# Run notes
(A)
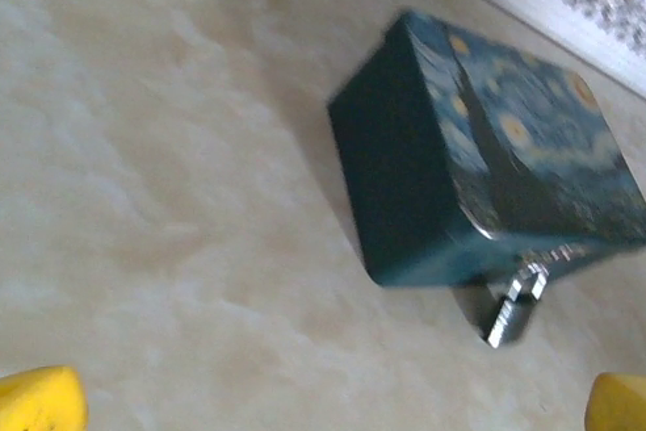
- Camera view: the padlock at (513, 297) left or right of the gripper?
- Right
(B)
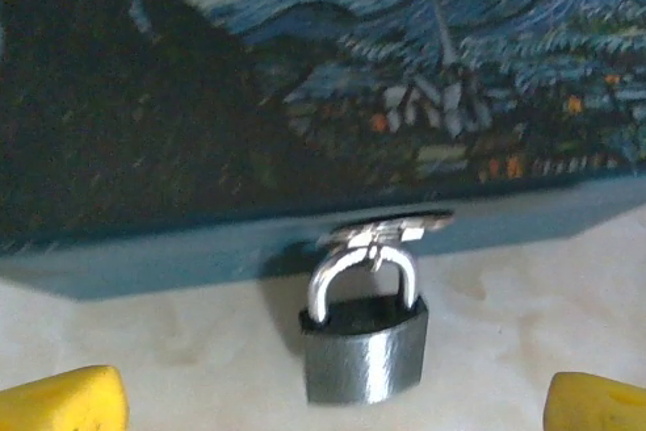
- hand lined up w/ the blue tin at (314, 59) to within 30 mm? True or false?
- False
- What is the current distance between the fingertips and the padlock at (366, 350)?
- 32 mm
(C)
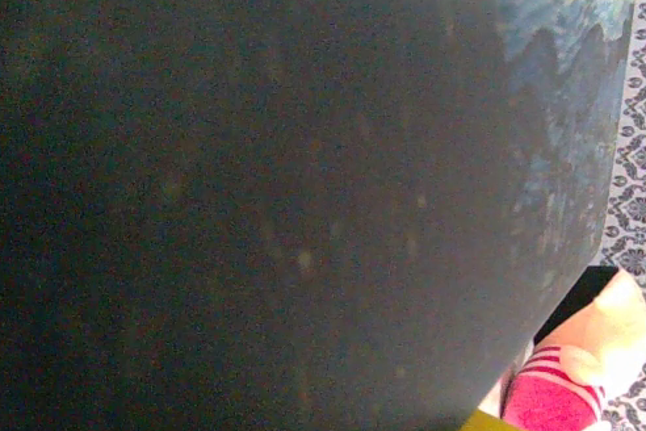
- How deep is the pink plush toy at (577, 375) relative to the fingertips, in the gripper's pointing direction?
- 227 mm
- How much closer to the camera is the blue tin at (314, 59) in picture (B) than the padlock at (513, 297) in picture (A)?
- 192 mm
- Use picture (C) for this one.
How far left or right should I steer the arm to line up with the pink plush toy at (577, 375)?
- 184 mm to the right
